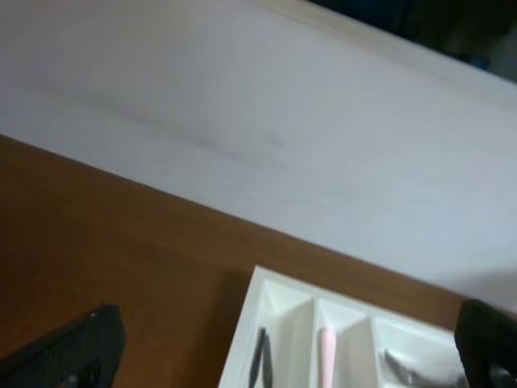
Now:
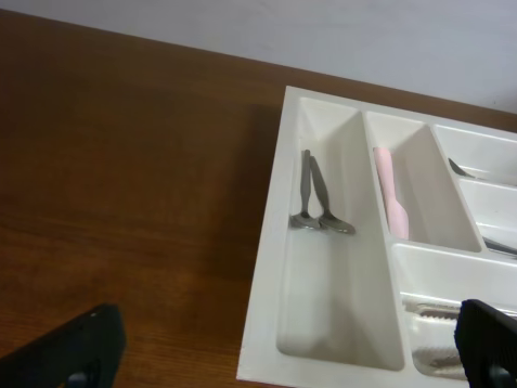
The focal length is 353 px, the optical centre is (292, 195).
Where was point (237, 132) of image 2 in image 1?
[206, 300]
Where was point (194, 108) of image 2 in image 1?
[173, 270]
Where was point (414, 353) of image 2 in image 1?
out of view
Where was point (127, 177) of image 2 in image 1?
hidden
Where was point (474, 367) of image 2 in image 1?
on the gripper
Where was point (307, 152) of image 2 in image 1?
[263, 330]
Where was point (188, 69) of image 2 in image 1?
[177, 224]
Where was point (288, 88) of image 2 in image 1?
[257, 269]
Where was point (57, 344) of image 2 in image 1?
on the gripper
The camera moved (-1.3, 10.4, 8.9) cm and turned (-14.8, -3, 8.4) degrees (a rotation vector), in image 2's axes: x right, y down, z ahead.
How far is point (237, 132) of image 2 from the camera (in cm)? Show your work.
In image 1: (206, 300)
Lens distortion: small
Corrected for the turn = (206, 300) rotated by (14.8, 3, -8.4) degrees = (238, 215)
Shift in y = 215 - 132 = 83 px
Pixels from centre = 215 - 195 = 20 px
Depth = (focal length * move down - pixels from centre * move ahead) / shift = (353 * 10.4 - 20 * 8.9) / 83 = (3671.2 - 178) / 83 = 3493.2 / 83 = 42.1 cm
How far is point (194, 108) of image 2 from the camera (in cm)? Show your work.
In image 1: (173, 270)
Lens distortion: small
Corrected for the turn = (173, 270) rotated by (14.8, 3, -8.4) degrees = (201, 192)
Shift in y = 192 - 108 = 84 px
Pixels from centre = 192 - 195 = -3 px
Depth = (focal length * move down - pixels from centre * move ahead) / shift = (353 * 10.4 - (-3) * 8.9) / 84 = (3671.2 - (-26.7)) / 84 = 3697.9 / 84 = 44.0 cm
